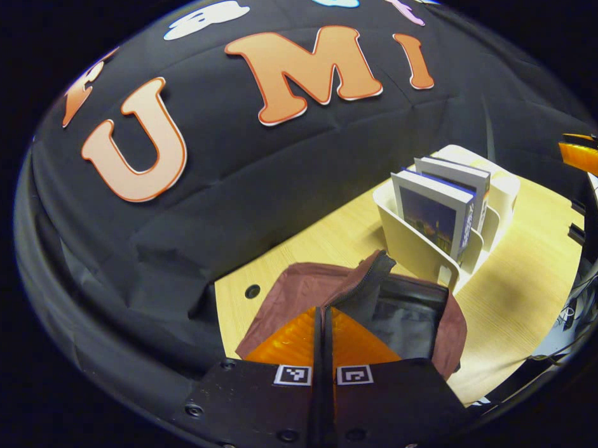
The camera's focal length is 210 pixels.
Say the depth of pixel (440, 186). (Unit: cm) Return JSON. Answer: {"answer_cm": 25}
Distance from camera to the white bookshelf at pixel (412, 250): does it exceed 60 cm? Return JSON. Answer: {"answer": false}
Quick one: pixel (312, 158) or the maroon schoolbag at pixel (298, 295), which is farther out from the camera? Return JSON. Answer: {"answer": "pixel (312, 158)"}
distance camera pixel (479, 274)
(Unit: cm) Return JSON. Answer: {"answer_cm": 30}
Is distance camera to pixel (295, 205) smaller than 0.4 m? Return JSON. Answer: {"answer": false}
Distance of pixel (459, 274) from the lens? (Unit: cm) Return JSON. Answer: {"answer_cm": 25}
